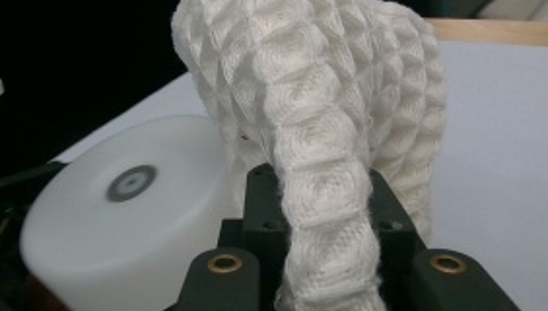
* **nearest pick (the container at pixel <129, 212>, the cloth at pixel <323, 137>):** The cloth
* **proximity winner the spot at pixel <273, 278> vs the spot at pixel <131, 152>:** The spot at pixel <273, 278>
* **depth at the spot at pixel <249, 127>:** 4.1 inches
